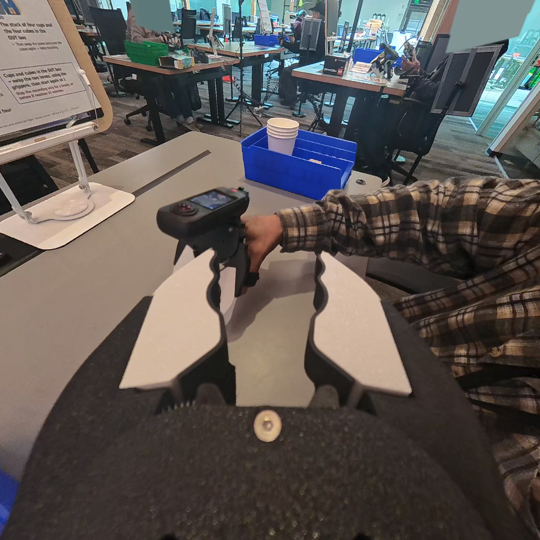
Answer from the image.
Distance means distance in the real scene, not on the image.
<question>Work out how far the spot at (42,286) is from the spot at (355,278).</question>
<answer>50.1 cm</answer>
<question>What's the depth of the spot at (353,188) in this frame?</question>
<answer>69.7 cm</answer>
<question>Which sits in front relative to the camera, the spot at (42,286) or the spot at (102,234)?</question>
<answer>The spot at (42,286)</answer>
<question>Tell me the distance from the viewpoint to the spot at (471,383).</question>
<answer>29.7 cm</answer>
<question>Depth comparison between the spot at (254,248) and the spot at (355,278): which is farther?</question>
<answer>The spot at (254,248)</answer>
